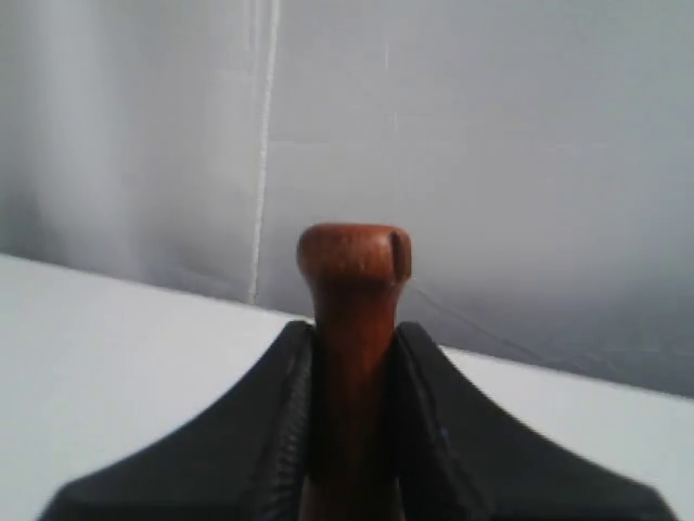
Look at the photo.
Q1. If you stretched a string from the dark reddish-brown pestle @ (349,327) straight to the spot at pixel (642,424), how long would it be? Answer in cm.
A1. approximately 35 centimetres

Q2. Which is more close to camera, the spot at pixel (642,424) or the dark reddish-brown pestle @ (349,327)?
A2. the dark reddish-brown pestle @ (349,327)

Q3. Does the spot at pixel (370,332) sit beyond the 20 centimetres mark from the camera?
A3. no

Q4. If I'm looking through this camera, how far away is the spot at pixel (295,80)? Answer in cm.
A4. approximately 48 centimetres

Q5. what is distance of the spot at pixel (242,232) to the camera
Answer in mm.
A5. approximately 561 millimetres

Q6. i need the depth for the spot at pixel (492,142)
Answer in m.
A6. approximately 0.46 metres

